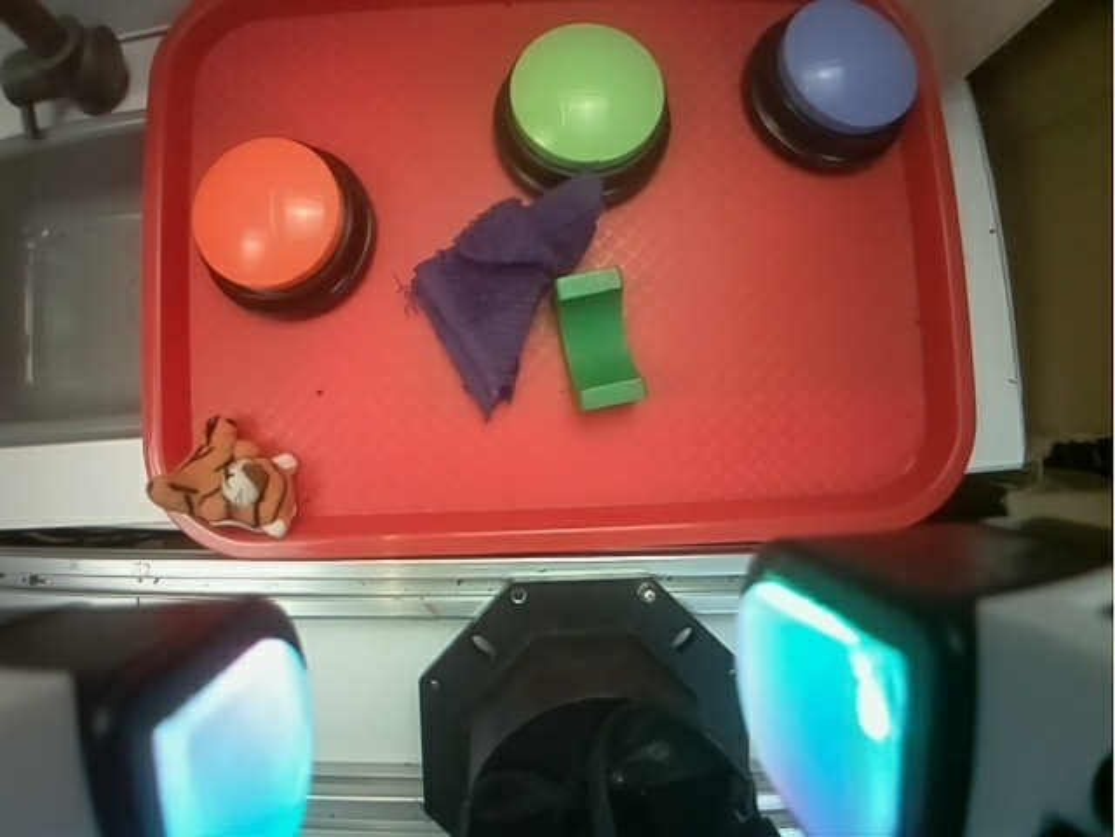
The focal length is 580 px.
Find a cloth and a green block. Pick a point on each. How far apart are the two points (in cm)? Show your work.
Cloth: at (497, 288), depth: about 26.7 cm
Green block: at (600, 337), depth: about 27.2 cm
Difference across the image: about 5.3 cm
Depth difference = 27.2 - 26.7 = 0.5 cm
Distance = sqrt(difference across the image^2 + depth difference^2) = sqrt(5.3^2 + 0.5^2) = 5.3 cm
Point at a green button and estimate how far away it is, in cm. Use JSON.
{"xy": [589, 96], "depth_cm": 25.0}
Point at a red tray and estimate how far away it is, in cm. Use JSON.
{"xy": [802, 436], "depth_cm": 28.4}
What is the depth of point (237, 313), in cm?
28.2
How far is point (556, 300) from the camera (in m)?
0.264
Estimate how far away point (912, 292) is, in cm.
28.8
